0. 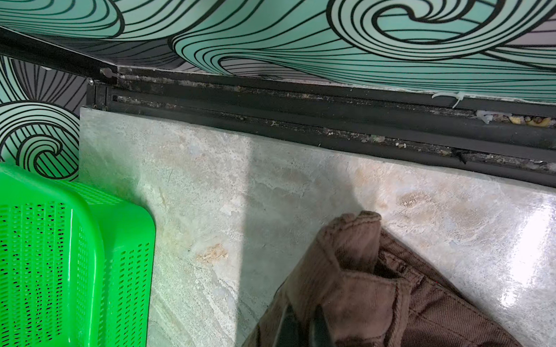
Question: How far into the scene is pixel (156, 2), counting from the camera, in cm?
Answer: It's about 19.4 cm away.

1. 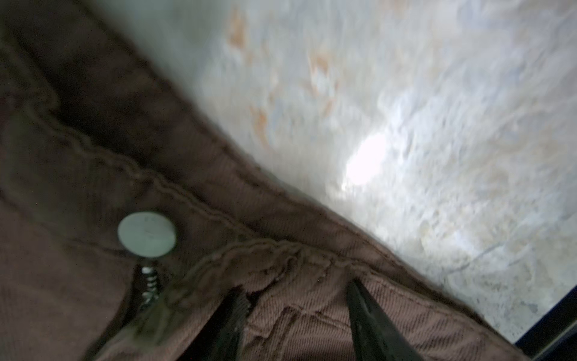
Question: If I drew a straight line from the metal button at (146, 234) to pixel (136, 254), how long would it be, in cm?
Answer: Straight line: 1.0 cm.

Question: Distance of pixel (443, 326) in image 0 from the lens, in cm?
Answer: Around 18.9 cm.

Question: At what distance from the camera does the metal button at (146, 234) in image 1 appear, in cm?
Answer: The metal button at (146, 234) in image 1 sits about 7.9 cm away.

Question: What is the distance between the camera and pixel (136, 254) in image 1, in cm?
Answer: Depth: 8.1 cm.

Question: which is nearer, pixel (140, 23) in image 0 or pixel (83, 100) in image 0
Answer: Pixel (140, 23) in image 0 is closer.

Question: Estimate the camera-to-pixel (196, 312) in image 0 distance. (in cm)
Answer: 34.2 cm, roughly.

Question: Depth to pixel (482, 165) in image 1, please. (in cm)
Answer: 8.5 cm from the camera.

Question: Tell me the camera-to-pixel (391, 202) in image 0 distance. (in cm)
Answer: I'd say 21.7 cm.

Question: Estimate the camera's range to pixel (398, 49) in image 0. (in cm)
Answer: 17.6 cm.

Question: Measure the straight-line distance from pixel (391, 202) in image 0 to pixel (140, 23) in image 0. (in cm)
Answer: Approximately 28.2 cm.

